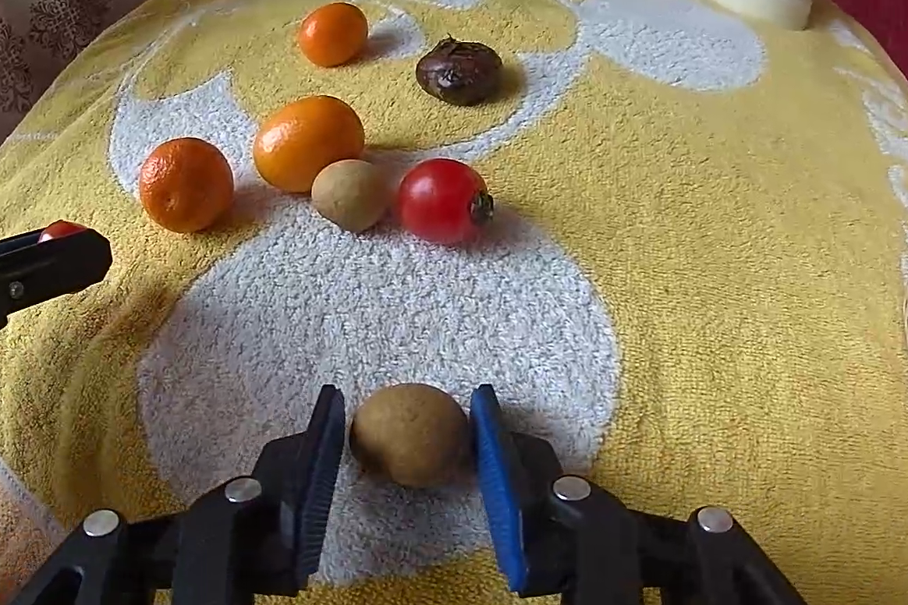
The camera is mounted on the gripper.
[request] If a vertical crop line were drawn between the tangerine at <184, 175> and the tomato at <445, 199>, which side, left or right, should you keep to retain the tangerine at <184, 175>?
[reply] Left.
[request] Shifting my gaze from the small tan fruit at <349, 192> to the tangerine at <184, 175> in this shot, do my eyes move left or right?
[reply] Left.
